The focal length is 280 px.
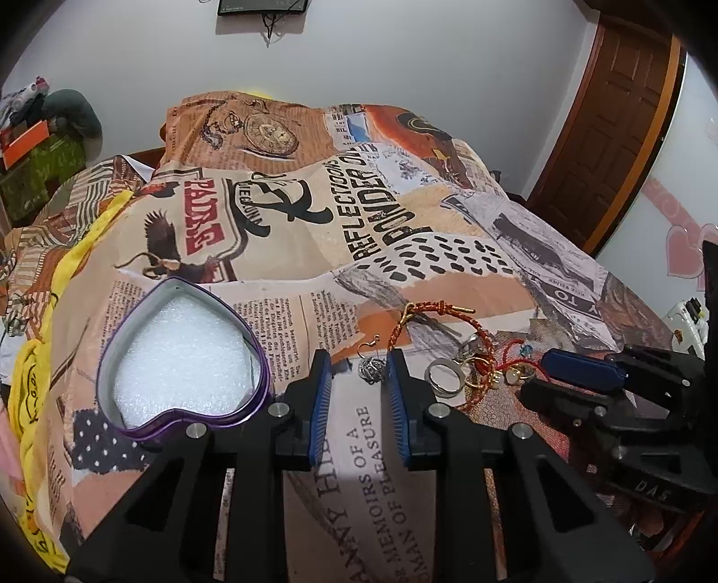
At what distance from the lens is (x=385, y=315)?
154mm

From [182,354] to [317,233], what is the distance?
0.160 m

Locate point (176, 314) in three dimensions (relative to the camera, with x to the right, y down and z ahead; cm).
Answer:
(-11.2, 1.5, 14.1)

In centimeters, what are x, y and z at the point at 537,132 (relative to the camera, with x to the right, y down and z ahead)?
(132.5, -117.3, 149.4)

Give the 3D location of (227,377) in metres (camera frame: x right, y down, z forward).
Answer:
(-0.067, 0.044, 0.122)

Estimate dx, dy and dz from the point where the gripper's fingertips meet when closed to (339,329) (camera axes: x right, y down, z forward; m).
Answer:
(-0.012, -0.011, 0.029)

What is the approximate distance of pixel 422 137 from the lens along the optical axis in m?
0.630

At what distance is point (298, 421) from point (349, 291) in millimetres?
120

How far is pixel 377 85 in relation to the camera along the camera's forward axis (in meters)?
1.140

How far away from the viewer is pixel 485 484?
47 mm

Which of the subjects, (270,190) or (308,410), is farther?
(270,190)

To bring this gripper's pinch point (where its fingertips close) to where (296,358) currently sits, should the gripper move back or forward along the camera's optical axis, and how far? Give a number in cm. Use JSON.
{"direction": "forward", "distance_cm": 3.3}

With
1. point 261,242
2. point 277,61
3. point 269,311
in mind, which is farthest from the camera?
point 277,61

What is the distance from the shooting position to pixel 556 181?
5.117 ft

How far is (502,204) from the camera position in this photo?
374 millimetres

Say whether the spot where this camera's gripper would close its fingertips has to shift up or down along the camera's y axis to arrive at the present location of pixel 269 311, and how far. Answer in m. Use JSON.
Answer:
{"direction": "up", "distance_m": 0.020}

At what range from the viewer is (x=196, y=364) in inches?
4.84

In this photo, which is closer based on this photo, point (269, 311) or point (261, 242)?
point (269, 311)

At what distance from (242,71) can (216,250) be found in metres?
1.282

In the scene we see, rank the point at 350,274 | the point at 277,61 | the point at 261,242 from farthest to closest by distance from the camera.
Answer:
the point at 277,61 > the point at 261,242 > the point at 350,274

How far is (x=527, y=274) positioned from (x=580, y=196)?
1.869 meters

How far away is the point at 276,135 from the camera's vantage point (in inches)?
19.61

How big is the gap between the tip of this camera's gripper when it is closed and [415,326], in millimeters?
40

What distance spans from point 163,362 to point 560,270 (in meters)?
0.387

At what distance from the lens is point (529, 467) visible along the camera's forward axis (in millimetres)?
49

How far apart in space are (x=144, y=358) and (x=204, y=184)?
0.738 feet

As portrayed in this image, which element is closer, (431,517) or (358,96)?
(431,517)
